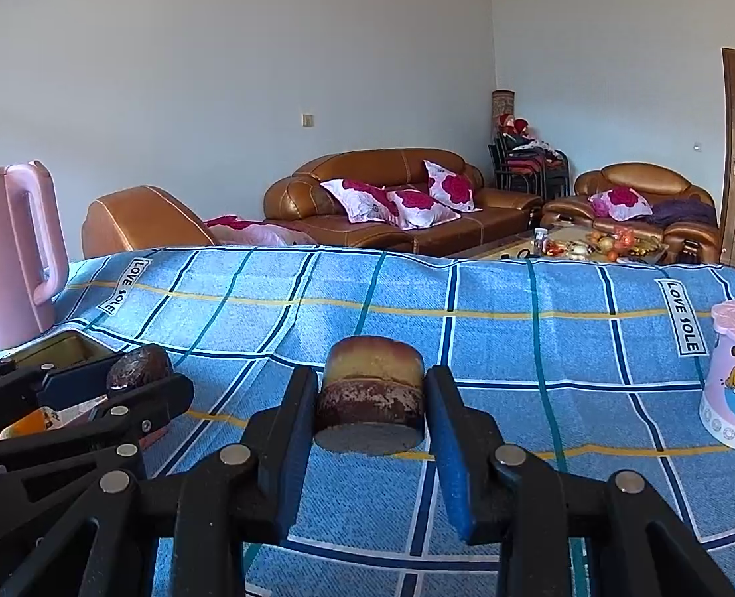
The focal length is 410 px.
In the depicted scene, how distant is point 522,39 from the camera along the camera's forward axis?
3556 millimetres

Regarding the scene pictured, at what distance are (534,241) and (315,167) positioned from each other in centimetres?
157.0

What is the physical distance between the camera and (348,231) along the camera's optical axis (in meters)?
2.075

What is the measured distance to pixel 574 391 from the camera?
0.274 meters

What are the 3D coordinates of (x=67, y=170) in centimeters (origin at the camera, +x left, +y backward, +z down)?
(165.7, -171.2, -67.0)

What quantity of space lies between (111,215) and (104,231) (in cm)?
10.0

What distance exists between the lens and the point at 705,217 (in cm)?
235.1

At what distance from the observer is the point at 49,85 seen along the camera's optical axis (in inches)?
58.16

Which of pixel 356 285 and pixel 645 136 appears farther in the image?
pixel 645 136

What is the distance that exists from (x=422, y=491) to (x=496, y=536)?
6.16 inches

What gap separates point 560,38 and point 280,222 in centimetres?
349.4

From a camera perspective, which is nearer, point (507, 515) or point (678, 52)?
point (507, 515)

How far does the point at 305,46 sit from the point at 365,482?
9.747ft

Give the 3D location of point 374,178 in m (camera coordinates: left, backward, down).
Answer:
(-0.049, -2.765, -0.840)

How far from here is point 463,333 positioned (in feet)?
1.133

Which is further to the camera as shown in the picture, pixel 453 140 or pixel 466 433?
pixel 453 140

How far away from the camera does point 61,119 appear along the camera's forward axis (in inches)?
62.83

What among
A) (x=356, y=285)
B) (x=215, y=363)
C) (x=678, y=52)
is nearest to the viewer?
(x=215, y=363)

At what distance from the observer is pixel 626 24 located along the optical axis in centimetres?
271.3

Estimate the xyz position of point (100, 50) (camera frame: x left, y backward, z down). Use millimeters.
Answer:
(1518, -1605, -1367)

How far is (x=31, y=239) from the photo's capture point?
367 millimetres

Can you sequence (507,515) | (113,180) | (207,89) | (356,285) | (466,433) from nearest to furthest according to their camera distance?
(507,515)
(466,433)
(356,285)
(113,180)
(207,89)

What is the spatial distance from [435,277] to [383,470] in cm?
21.1
